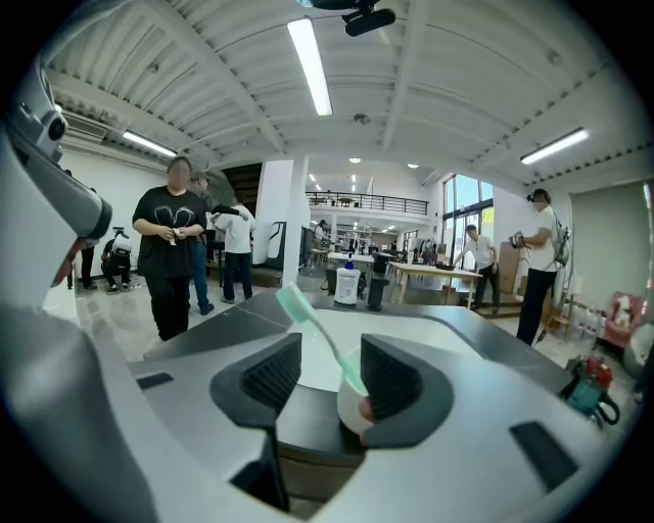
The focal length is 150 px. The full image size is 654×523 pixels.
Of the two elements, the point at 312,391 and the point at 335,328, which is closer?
the point at 312,391

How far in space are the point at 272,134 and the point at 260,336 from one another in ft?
8.74

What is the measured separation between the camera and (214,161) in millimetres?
2413

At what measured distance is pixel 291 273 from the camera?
100.49 inches

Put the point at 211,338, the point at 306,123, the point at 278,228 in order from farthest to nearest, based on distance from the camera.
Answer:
the point at 278,228 → the point at 306,123 → the point at 211,338

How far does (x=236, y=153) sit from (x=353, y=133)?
2202 mm

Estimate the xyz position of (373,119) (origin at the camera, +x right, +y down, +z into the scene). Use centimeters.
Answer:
(60.3, -187.2, 159.4)

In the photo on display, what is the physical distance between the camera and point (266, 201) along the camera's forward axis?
274.7cm

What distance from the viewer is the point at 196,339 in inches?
8.01

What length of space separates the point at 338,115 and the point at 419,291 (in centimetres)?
282.5

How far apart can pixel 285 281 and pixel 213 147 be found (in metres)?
2.96

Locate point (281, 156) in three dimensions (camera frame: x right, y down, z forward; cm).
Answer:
(-81.9, -176.0, 231.6)

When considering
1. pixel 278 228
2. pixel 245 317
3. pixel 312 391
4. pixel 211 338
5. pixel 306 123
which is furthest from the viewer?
pixel 278 228

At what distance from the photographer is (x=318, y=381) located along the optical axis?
0.18 metres

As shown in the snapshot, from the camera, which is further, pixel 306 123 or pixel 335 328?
pixel 306 123

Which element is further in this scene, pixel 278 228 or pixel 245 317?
pixel 278 228

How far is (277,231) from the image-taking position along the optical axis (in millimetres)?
2871

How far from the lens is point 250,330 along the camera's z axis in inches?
10.75

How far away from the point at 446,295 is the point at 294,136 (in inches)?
142.29

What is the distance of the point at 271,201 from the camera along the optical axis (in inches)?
111.38

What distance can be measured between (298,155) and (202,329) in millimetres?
2801

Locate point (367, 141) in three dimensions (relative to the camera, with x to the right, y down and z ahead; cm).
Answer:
(63.2, -190.8, 211.1)

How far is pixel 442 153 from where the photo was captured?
1.98 m
